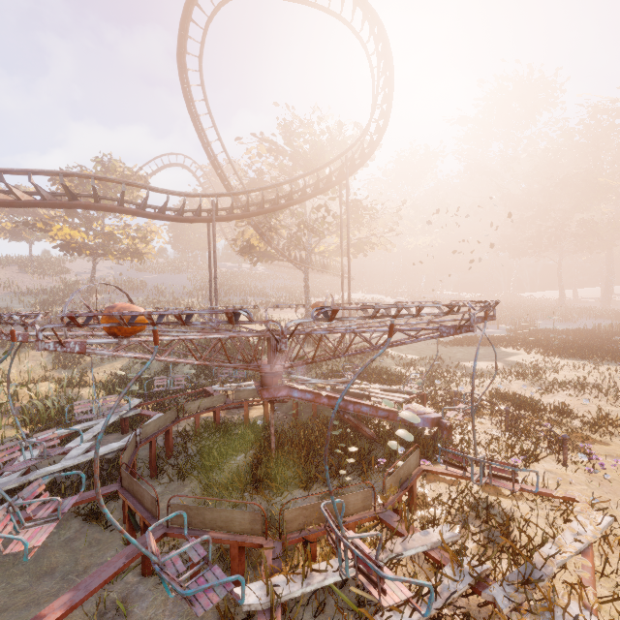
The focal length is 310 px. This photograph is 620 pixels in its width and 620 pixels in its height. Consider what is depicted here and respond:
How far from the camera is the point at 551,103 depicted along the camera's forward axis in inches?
2124

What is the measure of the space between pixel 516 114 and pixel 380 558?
70719mm

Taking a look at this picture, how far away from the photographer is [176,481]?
8148 millimetres

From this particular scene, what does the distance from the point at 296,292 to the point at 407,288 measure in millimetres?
23067

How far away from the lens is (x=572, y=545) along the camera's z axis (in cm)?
418

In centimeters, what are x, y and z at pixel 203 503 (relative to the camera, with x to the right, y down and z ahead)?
(-235, 429, 688)

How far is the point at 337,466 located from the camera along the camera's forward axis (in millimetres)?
7758

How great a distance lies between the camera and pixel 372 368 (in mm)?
16266

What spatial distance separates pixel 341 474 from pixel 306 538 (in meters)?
2.78

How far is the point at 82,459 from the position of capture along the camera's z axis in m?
6.69

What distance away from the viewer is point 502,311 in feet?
138

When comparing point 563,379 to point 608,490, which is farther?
point 563,379

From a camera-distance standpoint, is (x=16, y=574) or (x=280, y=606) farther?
(x=16, y=574)

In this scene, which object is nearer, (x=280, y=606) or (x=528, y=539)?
(x=280, y=606)

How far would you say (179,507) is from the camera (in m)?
4.72

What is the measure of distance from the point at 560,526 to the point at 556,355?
1544 cm

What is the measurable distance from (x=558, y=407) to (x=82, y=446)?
14509 mm

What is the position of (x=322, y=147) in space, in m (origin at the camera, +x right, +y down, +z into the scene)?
(1.04, -13.94, 26.62)

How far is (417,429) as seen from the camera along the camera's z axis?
8992 mm

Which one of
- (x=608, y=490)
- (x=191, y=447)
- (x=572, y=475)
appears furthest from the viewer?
(x=191, y=447)

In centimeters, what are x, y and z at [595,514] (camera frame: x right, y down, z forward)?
(435, 312, 472)

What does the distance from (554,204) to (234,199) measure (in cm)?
5054

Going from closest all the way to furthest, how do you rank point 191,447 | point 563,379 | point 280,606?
point 280,606 < point 191,447 < point 563,379
